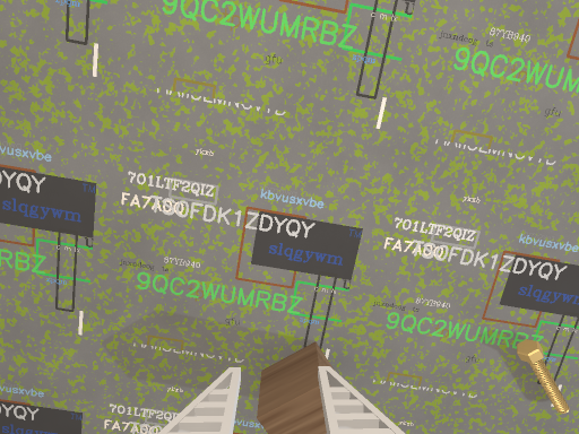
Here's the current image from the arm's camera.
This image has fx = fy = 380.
[request] distance from camera to the bolt seen at <542, 372>, in mm? Roughly is fine. Say it as you would aloud.
[reply] Two hundred ninety-two millimetres
[request] I'd like the distance from the camera to the block seen at <293, 393>. [mm] Roughly is fine. Say it as you would aloud.
[reply] Two hundred fifty-five millimetres
[request] Estimate the real-world distance between the spot at <257, 66> and the spot at <234, 349>. [mm] Roughly is fine. Say it as you would aloud.
[reply] Two hundred eleven millimetres
